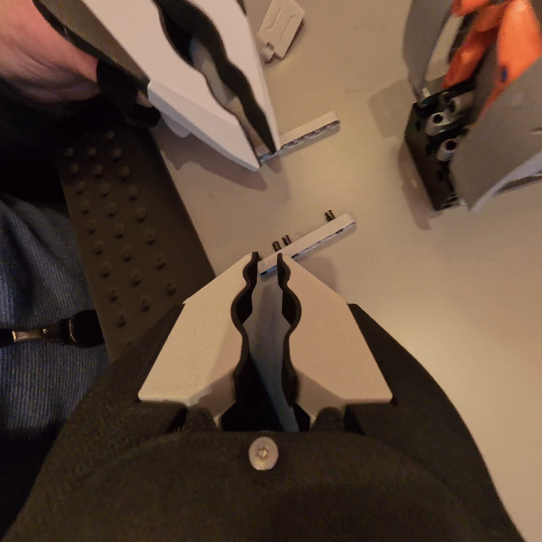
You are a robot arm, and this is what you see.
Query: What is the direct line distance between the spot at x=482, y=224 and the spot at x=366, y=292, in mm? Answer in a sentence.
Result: The real-world distance between the spot at x=482, y=224 and the spot at x=366, y=292 is approximately 72 mm.
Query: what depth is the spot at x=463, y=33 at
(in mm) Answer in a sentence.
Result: The camera is separated from the spot at x=463, y=33 by 118 mm.
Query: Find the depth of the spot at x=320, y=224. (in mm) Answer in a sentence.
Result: The distance from the camera to the spot at x=320, y=224 comes out to 172 mm.
